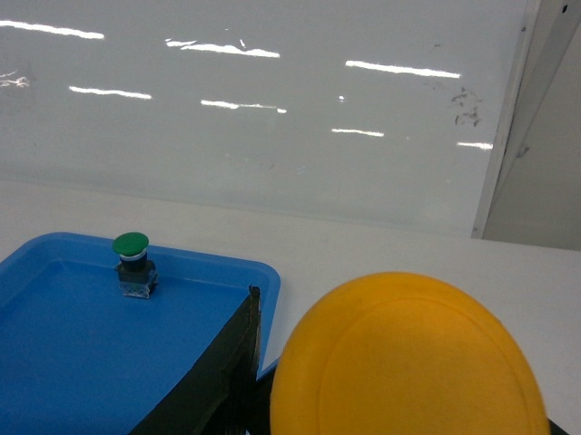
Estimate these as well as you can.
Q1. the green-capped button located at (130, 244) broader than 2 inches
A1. No

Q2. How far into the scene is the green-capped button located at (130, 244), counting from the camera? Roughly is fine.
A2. It's about 16 inches away.

